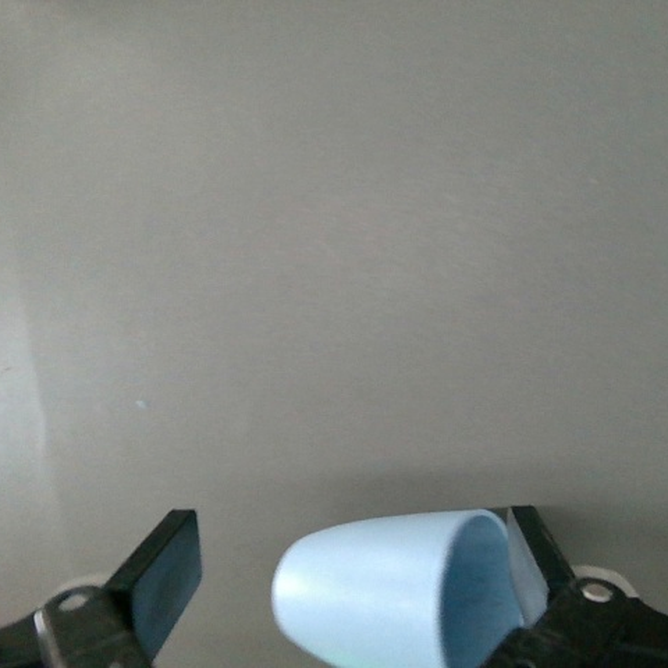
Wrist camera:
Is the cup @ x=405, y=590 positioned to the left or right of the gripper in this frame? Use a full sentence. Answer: To bring the tool in line with the cup @ x=405, y=590, nudge it right.
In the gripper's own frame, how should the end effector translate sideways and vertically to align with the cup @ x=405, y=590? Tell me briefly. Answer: Move 0.7 in right and 1.7 in down.
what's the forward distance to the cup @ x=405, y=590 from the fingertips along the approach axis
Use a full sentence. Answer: The along-axis distance from the fingertips to the cup @ x=405, y=590 works out to 1.9 in.
